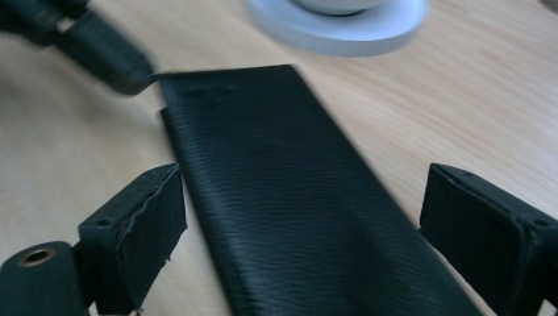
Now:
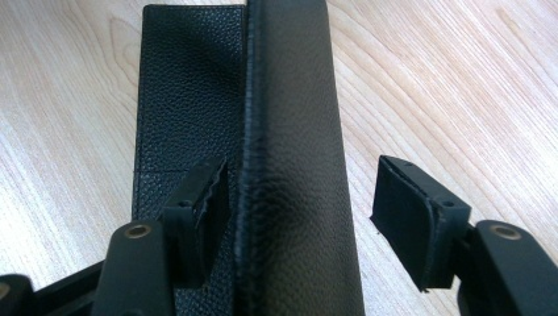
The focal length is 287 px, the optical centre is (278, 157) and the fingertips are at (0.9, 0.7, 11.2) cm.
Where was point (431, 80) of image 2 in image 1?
[457, 107]
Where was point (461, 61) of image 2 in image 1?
[473, 89]
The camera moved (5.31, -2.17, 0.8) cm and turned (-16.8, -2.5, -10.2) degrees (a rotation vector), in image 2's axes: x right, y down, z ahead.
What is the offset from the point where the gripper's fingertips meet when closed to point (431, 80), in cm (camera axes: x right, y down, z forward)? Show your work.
Same point in image 1: (457, 107)
Lens distortion: small
Without the rotation = (457, 107) rotated by (16.8, 2.5, 10.2) degrees = (506, 50)
Disparity in x = 506 − 431 = 75 px
Pixels from centre = 506 − 278 = 228 px
Depth = (focal length × move right − pixels from centre × move ahead) ÷ disparity = (287 × 5.31 − 228 × 0.8) ÷ 75 = (1523.97 − 182.4) ÷ 75 = 1341.57 ÷ 75 = 17.9 cm
Right of the camera = (x − centre x) × depth ÷ focal length = (431 − 278) × 17.9 ÷ 287 = 9.5 cm
Down from the camera = (y − centre y) × depth ÷ focal length = (80 − 157) × 17.9 ÷ 287 = -4.8 cm
Offset = (right, down, depth) − fingertips = (9.5, -4.8, 17.9) − (0.9, 0.7, 11.2) = (8.6, -5.5, 6.7) cm
Between the fingers? no
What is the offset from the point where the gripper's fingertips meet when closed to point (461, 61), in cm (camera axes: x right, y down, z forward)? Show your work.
Same point in image 1: (473, 89)
Lens distortion: small
Without the rotation = (473, 89) rotated by (16.8, 2.5, 10.2) degrees = (532, 31)
Disparity in x = 532 − 461 = 71 px
Pixels from centre = 532 − 278 = 254 px
Depth = (focal length × move right − pixels from centre × move ahead) ÷ disparity = (287 × 5.31 − 254 × 0.8) ÷ 71 = (1523.97 − 203.2) ÷ 71 = 1320.77 ÷ 71 = 18.6 cm
Right of the camera ≈ 12.0 cm
Down from the camera ≈ -6.3 cm
Offset = (right, down, depth) − fingertips = (12.0, -6.3, 18.6) − (0.9, 0.7, 11.2) = (11.1, -7.0, 7.4) cm
Between the fingers? no
